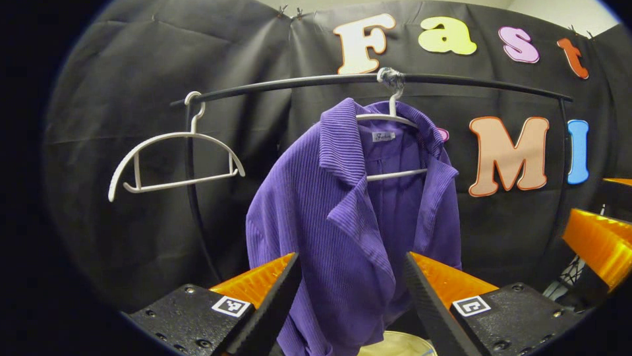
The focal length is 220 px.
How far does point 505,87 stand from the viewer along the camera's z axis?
0.227 m

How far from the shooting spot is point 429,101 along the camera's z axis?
1.855 feet

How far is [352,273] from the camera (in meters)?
0.232

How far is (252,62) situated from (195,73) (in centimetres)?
26.1

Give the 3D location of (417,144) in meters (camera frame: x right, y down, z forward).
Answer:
(0.172, -0.065, 0.325)

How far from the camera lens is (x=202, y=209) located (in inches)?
22.20

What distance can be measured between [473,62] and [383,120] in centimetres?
56.9

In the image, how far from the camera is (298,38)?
31.54 inches

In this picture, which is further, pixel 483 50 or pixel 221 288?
pixel 483 50

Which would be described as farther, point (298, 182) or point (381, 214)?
point (381, 214)

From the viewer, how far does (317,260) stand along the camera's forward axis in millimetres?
223

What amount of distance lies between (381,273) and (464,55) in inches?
30.71

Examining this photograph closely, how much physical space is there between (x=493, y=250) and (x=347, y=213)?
2.459 feet

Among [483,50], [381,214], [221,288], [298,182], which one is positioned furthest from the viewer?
[483,50]

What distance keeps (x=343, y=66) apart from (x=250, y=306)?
84.1 centimetres

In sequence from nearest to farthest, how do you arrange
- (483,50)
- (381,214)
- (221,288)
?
(221,288), (381,214), (483,50)

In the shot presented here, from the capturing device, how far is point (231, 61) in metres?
0.589

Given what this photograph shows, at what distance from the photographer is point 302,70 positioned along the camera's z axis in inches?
31.47

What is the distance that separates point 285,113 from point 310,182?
2.232 feet

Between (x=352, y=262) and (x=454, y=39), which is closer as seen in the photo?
(x=352, y=262)

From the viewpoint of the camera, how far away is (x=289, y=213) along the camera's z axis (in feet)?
0.646

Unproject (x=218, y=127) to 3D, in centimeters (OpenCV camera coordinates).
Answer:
(-30.5, -16.5, 58.3)

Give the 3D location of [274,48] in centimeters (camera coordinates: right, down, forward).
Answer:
(-21.1, -62.4, 74.6)
